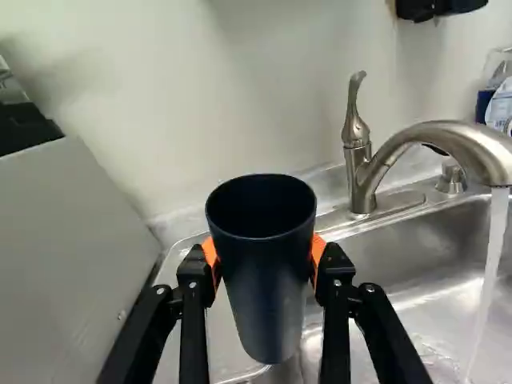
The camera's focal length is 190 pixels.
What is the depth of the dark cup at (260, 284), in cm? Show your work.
Actual size ≈ 17.0 cm
Edge pixels: (260, 174), (260, 362)
Size in pixels = 362 - 174 = 188 px
Distance = focal length × actual size / size in pixels = 190 × 17.0 / 188 = 17.2 cm
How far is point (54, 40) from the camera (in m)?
0.32
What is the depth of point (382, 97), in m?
0.42
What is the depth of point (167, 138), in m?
0.42
